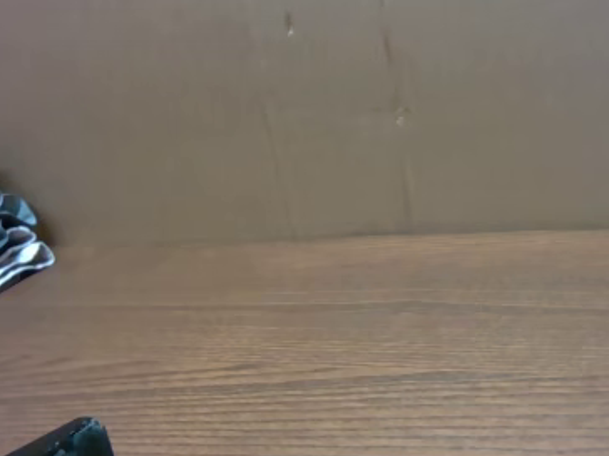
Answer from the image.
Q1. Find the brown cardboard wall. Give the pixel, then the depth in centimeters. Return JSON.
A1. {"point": [368, 87], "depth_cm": 58.3}

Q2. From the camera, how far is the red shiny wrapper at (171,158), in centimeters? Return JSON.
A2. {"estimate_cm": null}

